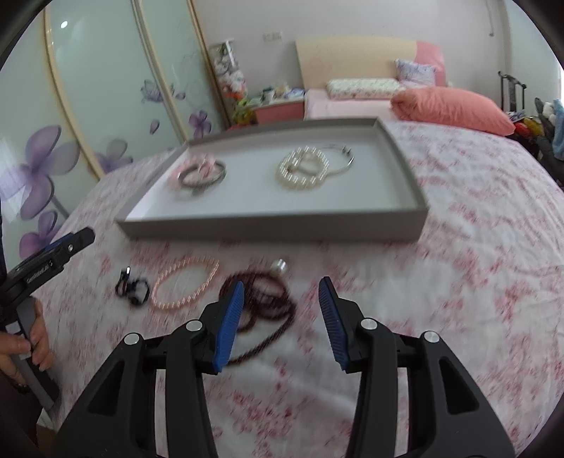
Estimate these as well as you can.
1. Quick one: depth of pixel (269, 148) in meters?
around 0.314 m
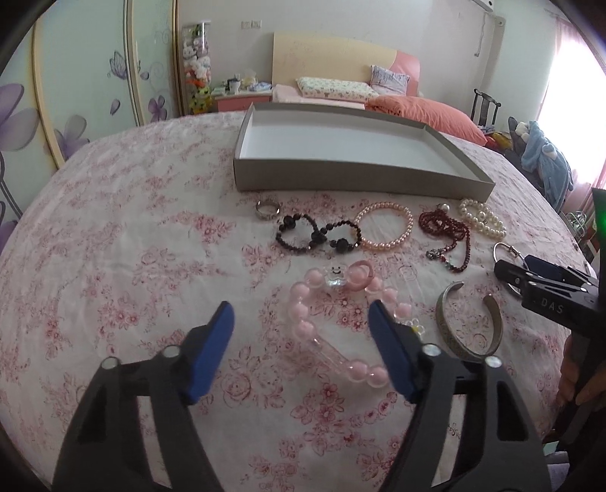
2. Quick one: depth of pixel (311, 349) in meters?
around 0.123 m
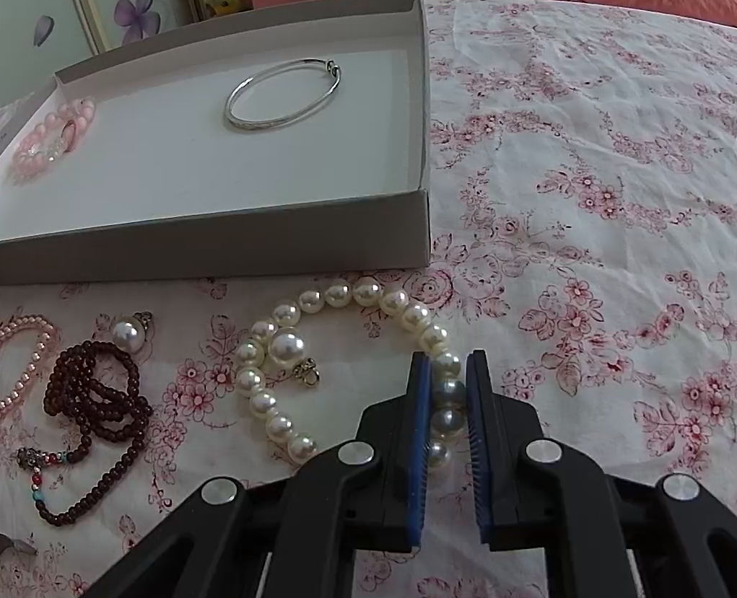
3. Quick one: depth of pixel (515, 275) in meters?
around 0.146 m
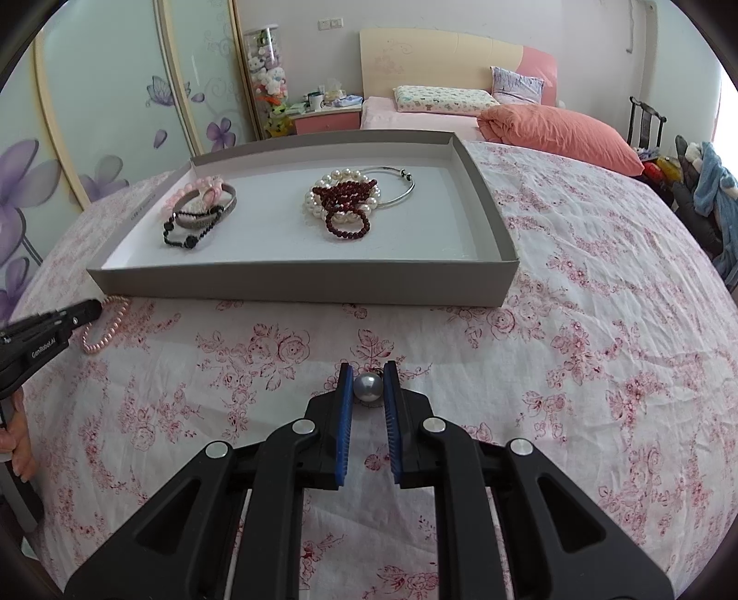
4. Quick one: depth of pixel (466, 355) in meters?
around 0.134 m
